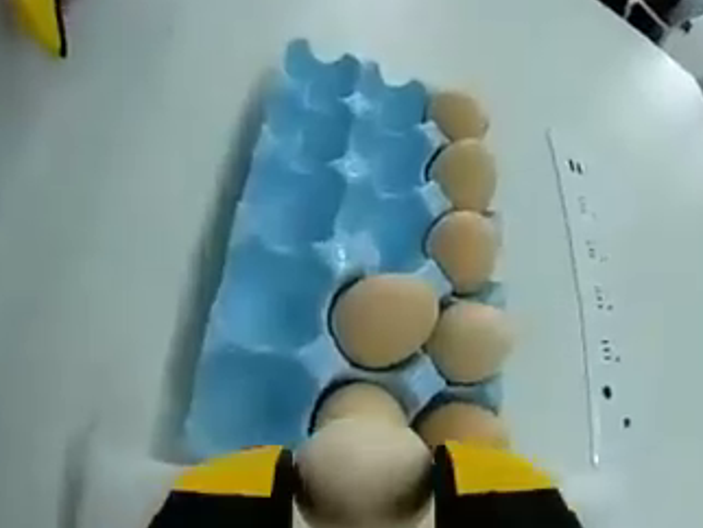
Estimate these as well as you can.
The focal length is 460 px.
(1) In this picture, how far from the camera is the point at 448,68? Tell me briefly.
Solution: Approximately 36.0 cm.
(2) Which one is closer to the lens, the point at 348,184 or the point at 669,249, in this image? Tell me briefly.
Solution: That's the point at 348,184.
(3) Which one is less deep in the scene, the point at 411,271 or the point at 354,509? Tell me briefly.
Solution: It looks like the point at 354,509 is nearer.
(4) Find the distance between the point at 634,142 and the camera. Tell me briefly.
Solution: That's 46.4 cm.
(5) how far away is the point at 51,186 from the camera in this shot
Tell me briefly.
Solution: About 19.9 cm from the camera.
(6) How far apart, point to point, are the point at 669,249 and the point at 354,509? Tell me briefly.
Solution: Best guess: 46.2 cm.
